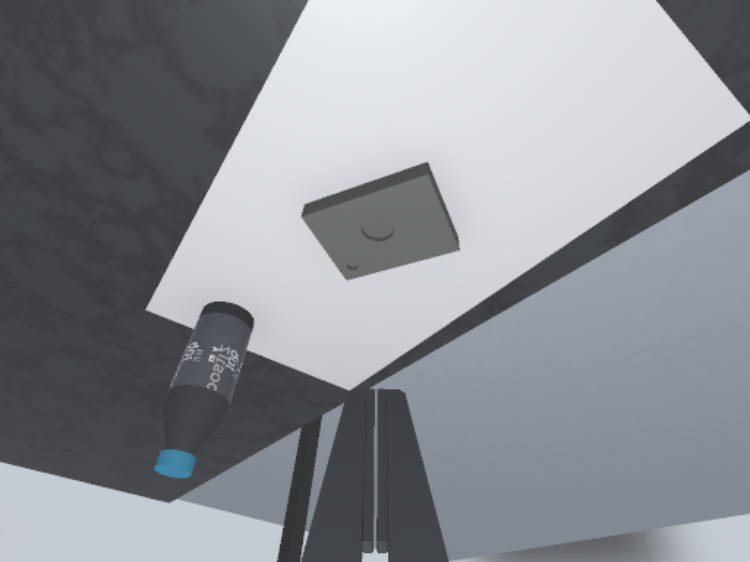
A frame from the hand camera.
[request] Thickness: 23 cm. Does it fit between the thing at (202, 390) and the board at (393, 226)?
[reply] no
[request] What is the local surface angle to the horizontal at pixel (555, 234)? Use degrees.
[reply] 0
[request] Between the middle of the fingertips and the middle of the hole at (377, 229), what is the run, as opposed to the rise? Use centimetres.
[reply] 12
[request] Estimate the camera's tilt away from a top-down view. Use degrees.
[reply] 48
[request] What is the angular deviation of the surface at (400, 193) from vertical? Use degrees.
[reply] 89
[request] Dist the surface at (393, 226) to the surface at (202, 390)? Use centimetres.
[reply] 22
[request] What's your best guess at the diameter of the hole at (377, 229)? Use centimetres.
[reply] 3
